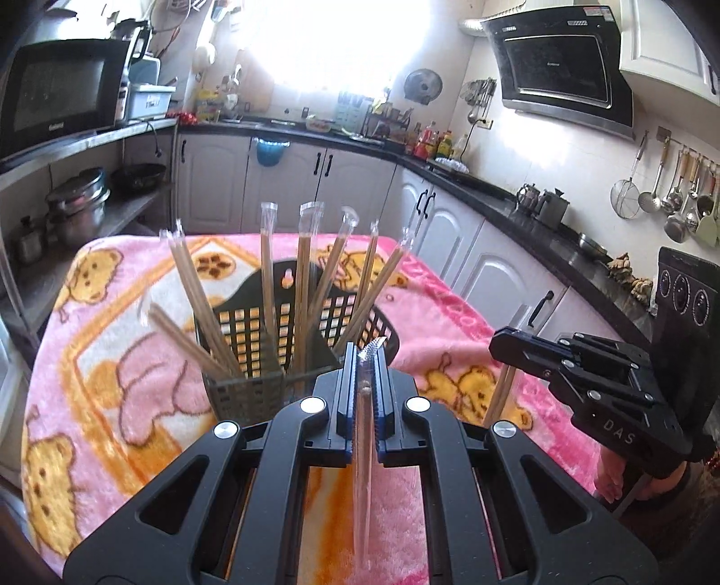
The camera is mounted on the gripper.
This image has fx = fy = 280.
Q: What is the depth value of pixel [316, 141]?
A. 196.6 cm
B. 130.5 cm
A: B
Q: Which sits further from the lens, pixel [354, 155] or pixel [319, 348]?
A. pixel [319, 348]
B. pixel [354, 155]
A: B
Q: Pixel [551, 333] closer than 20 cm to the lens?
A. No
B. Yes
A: A
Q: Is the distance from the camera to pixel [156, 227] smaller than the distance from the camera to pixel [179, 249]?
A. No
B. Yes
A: A
